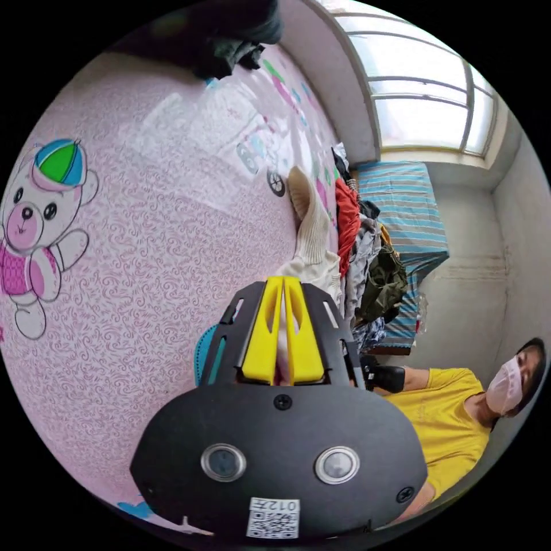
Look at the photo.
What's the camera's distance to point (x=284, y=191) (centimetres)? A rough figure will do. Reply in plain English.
The distance from the camera to point (x=284, y=191) is 28 cm.
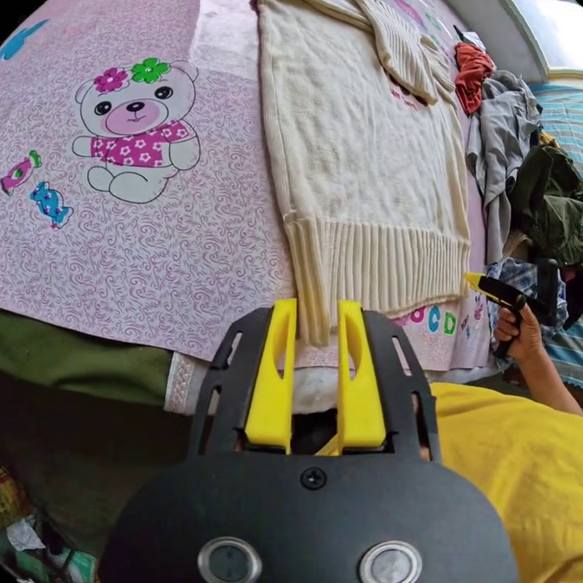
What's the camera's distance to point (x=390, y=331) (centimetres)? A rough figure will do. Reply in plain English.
The distance from the camera to point (x=390, y=331) is 9 cm.
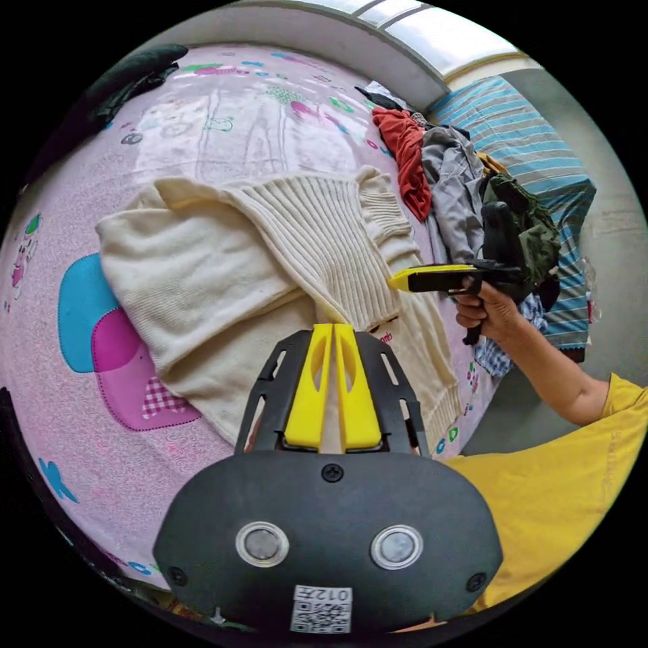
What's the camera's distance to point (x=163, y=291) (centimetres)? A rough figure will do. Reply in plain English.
The distance from the camera to point (x=163, y=291) is 12 cm.
